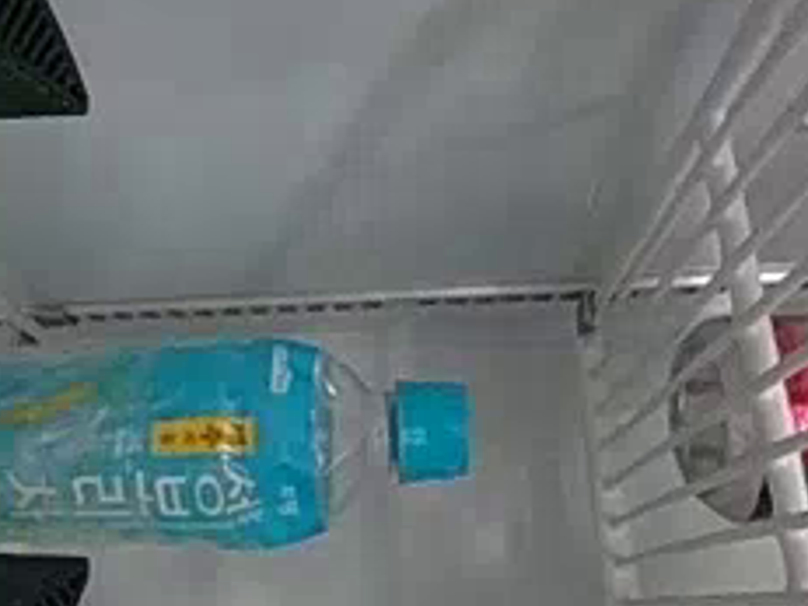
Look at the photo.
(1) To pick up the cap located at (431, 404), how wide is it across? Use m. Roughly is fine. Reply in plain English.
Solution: Side to side, the width of the cap located at (431, 404) is about 0.02 m.
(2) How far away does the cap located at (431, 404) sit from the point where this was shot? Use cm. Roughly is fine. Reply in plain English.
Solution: The cap located at (431, 404) sits 23 cm from the camera.
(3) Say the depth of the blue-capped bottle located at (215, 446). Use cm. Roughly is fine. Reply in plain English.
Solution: The distance from the camera to the blue-capped bottle located at (215, 446) is 21 cm.
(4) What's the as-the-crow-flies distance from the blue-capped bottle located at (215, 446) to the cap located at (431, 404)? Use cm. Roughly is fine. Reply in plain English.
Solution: As the crow flies, the blue-capped bottle located at (215, 446) to the cap located at (431, 404) is 7 cm.
